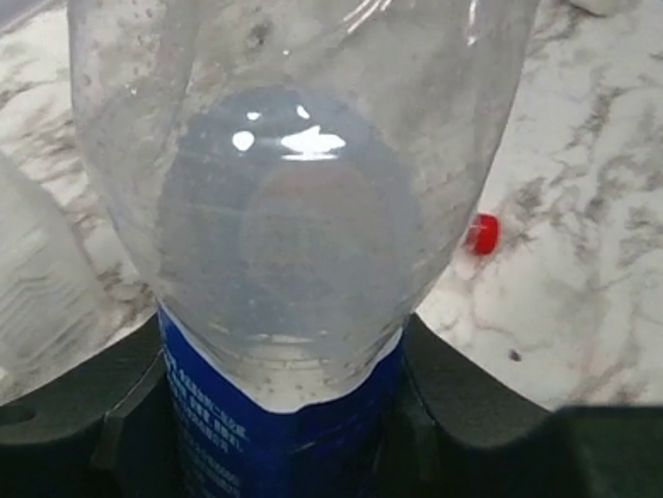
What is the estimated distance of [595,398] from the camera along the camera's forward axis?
48.9cm

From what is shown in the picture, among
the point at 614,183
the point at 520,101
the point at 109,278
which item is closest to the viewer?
the point at 109,278

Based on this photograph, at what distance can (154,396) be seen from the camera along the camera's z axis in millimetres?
88

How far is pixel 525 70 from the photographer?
647mm

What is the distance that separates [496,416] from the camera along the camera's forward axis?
0.075 meters

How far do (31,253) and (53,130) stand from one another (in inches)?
10.16

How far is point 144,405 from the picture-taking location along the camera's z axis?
83mm

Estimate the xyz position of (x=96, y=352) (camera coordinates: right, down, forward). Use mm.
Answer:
(-173, 75, 493)

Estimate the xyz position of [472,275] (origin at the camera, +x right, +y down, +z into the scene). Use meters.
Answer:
(0.112, 0.020, 0.533)

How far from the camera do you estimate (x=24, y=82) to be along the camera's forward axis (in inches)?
24.24

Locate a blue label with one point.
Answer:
[263,451]

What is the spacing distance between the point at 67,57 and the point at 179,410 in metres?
0.623

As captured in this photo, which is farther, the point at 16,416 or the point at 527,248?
the point at 527,248

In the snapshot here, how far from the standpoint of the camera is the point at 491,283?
1.738ft

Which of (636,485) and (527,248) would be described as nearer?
(636,485)

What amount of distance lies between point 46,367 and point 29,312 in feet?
0.276

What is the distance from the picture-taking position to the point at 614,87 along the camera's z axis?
2.100ft

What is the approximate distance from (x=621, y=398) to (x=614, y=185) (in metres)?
0.192
